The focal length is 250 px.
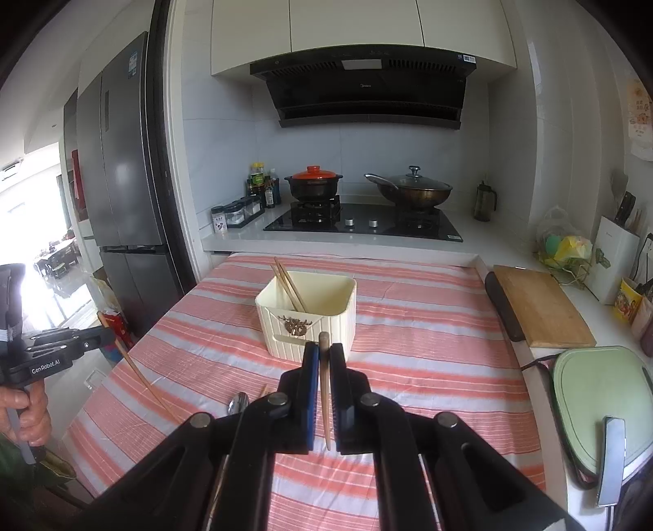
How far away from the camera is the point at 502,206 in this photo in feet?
2.84

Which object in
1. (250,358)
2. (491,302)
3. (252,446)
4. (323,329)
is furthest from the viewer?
(491,302)

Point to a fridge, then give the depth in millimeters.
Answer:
(123,184), 835 millimeters

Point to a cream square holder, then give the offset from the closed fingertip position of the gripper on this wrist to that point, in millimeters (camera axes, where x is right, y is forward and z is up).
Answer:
(338, 323), offset (24, 259, -27)

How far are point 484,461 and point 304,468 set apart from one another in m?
0.32

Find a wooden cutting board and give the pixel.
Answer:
(538,306)

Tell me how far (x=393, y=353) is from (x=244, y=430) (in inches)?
17.11

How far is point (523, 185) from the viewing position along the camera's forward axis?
66.1 cm

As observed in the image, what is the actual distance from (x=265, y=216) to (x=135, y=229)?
2.172ft

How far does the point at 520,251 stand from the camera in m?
0.70

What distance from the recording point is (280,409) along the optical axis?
74 mm

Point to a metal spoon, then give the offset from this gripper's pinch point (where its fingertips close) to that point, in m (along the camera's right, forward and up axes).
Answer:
(239, 402), offset (-0.135, 0.229, -0.158)

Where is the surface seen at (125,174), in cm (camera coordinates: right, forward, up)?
(-90.0, 80.2, 49.5)

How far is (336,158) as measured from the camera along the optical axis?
1.20m

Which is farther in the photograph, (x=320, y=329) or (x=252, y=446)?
(x=320, y=329)

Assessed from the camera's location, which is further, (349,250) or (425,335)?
(349,250)

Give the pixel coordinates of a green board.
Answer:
[596, 392]

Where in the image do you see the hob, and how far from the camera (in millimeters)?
[363, 225], 941 millimeters

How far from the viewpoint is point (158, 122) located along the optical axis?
2.072 feet

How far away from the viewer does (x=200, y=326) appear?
552 millimetres

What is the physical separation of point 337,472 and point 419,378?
0.22 metres

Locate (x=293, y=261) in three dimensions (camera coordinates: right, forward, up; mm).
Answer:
(-96, 824, 70)

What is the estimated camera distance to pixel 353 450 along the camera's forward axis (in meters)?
0.07
